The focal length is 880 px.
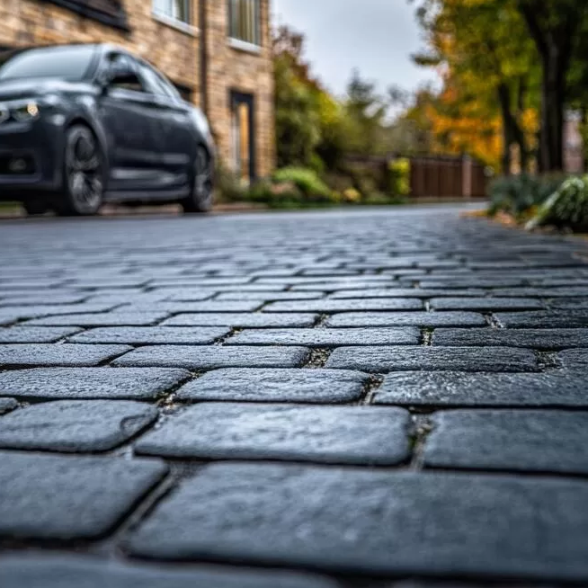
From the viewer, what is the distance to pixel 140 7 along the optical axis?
18.0m

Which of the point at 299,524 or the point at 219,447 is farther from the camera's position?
the point at 219,447

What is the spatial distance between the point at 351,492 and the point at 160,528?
252 mm

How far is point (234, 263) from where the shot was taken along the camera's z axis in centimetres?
458

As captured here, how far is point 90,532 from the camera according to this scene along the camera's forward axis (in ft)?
3.32

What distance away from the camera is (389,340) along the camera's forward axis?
89.1 inches

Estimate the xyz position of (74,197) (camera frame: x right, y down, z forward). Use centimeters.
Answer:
(-232, -102, 917)

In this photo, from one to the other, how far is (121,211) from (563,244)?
32.0ft

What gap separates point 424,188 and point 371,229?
2171 cm

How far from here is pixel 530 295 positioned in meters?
3.12

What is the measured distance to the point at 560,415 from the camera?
1.51m

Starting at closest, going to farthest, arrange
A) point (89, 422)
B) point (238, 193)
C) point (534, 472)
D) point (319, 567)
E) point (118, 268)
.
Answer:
point (319, 567), point (534, 472), point (89, 422), point (118, 268), point (238, 193)

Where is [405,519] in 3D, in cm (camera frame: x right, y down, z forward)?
(13, 26, 105)

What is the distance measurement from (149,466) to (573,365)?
104 centimetres

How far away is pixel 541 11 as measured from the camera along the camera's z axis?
32.1 feet

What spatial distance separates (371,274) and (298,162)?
1994cm

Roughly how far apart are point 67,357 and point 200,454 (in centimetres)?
87

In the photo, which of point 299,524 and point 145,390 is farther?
point 145,390

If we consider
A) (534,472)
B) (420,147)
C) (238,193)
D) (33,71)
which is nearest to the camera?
(534,472)

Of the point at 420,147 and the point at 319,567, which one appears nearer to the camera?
the point at 319,567

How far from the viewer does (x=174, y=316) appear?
107 inches

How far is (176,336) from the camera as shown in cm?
236

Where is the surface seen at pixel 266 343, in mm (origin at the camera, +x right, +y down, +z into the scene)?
(-70, 125, 2237)
